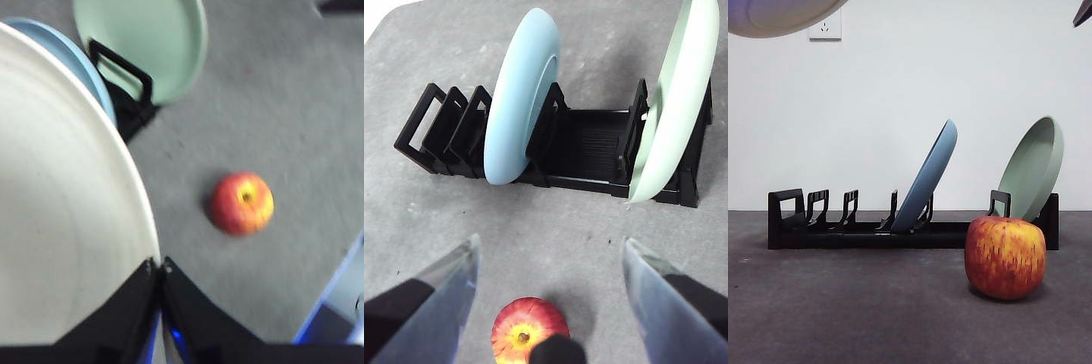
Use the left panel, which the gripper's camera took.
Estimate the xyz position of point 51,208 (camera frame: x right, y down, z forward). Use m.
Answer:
(-0.054, 0.011, 0.159)

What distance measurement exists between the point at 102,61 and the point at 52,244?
1.450 feet

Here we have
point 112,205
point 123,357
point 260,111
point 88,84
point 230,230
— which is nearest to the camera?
point 123,357

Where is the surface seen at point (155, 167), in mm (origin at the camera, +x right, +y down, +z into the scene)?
(-36, -20, 525)

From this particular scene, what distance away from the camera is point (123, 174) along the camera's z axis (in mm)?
141

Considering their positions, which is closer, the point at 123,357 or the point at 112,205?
the point at 123,357

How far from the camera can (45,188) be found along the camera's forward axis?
15.8 cm

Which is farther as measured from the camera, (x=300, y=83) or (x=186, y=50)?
(x=300, y=83)

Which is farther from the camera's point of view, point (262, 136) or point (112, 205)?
point (262, 136)

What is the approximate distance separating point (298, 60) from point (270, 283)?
337mm

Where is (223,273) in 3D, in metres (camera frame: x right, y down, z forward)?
(0.050, 0.111, 0.470)

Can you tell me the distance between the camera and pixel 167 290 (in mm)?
104

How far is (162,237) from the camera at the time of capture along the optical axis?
48.7 cm

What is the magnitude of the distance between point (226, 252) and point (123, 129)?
8.44 inches

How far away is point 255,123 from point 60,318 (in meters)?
0.444

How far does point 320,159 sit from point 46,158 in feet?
1.483

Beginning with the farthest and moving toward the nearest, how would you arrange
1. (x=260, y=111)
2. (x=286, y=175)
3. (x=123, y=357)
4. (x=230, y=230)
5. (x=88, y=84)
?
(x=260, y=111) > (x=286, y=175) > (x=230, y=230) > (x=88, y=84) > (x=123, y=357)

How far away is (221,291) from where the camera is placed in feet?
1.516

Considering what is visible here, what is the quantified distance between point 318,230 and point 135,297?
1.443 ft

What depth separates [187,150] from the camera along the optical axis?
0.536 m

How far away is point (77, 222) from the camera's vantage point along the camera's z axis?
0.157 meters

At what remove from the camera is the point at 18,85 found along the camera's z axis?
147 millimetres

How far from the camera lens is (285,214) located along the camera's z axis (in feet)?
1.653
